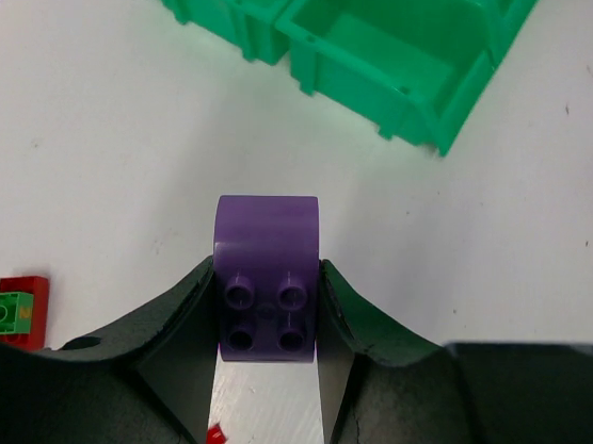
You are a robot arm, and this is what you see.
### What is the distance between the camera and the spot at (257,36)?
Roughly 38.4 cm

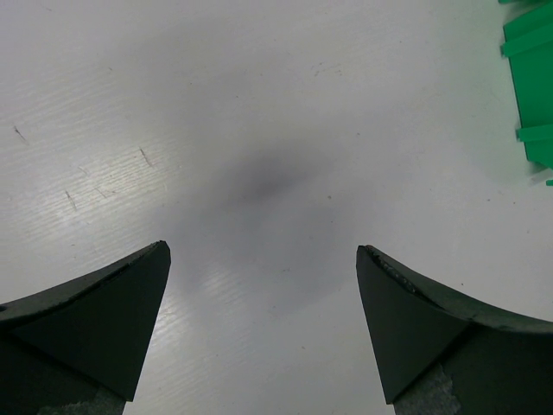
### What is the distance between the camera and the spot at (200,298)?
Roughly 28.7 cm

